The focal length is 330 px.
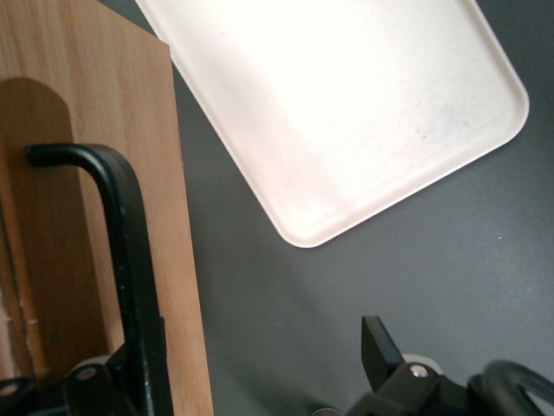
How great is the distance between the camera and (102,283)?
0.454ft

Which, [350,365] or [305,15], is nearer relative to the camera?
[305,15]

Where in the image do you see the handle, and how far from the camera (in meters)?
(131,251), 0.103 meters

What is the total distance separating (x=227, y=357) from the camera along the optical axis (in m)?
0.43

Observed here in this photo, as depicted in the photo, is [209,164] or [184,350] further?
[209,164]

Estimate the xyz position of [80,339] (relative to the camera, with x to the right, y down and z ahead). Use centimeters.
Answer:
(-7.6, 4.9, 12.5)

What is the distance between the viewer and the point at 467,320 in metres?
0.36

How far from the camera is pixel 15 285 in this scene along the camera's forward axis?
0.10m

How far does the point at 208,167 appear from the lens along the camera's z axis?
15.20 inches

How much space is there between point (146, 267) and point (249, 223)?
27.8cm

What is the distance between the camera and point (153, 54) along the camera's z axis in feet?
0.63

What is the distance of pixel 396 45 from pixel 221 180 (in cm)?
23.0

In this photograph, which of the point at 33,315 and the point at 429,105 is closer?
the point at 33,315

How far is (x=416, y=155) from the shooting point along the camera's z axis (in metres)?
0.34

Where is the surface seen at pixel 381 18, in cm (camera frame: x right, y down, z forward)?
(9.7, -18.4, 32.0)

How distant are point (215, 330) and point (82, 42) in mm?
365

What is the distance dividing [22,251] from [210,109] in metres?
0.29

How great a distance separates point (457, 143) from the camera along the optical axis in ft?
1.07
